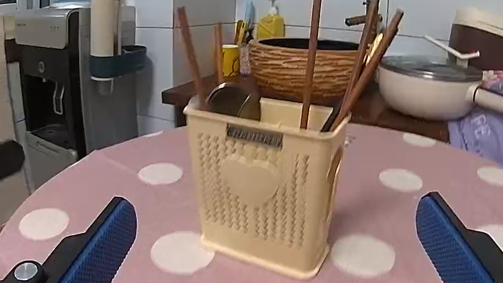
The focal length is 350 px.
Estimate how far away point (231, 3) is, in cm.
132.7
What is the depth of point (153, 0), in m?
1.021
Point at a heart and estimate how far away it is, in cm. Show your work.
Location: (253, 182)
Edges: (223, 161), (274, 194)
Apparent span = sqrt((274 - 223)^2 + (194 - 161)^2) = 61 px
True span: about 5.4 cm
Depth = focal length * true span / apparent span = 350 * 5.4 / 61 = 31.0 cm
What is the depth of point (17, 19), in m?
0.874
